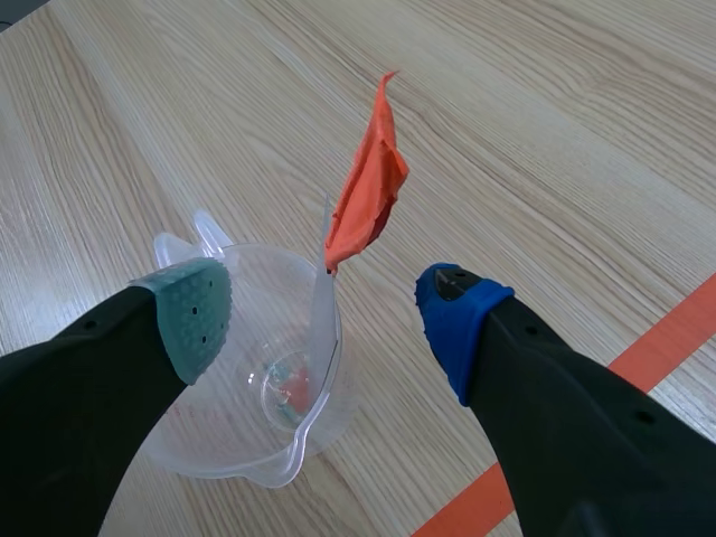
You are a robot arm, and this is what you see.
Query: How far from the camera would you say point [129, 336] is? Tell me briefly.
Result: About 9.4 cm from the camera.
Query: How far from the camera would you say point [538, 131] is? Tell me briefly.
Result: About 28.7 cm from the camera.
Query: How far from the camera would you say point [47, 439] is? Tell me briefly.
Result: About 7.3 cm from the camera.
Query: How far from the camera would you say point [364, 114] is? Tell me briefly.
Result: About 32.8 cm from the camera.
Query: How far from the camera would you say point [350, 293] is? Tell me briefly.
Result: About 27.0 cm from the camera.
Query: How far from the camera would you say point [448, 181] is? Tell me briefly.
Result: About 28.7 cm from the camera.
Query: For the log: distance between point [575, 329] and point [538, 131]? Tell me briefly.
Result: Best guess: 13.5 cm.
